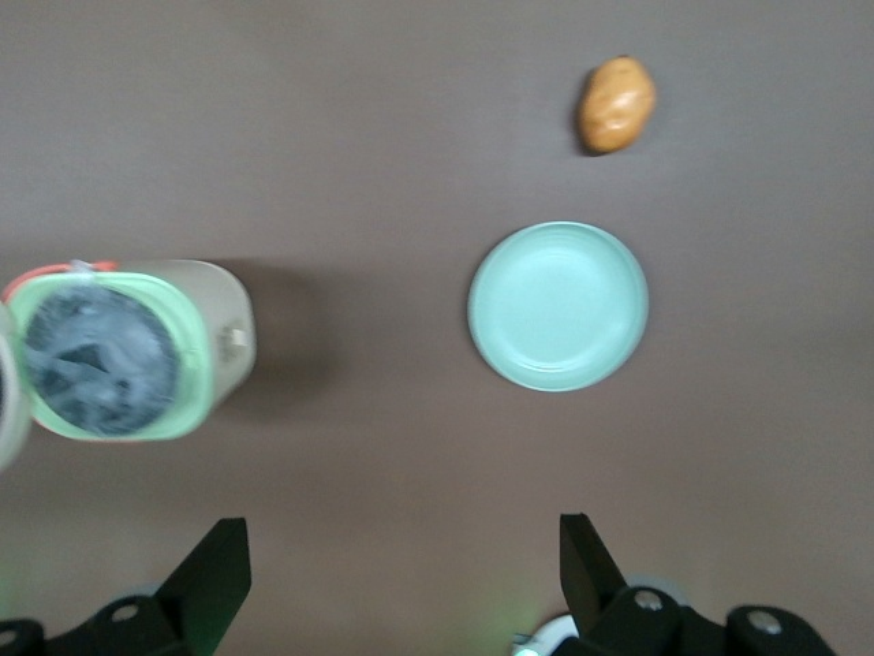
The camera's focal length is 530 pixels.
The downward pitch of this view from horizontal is 76°.
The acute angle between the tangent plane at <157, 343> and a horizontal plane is 11°.
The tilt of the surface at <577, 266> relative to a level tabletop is 2°.
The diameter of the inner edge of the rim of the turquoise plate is 18.6 centimetres.
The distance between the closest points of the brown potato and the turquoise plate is 7.6 centimetres.
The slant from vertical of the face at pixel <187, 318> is 30°.
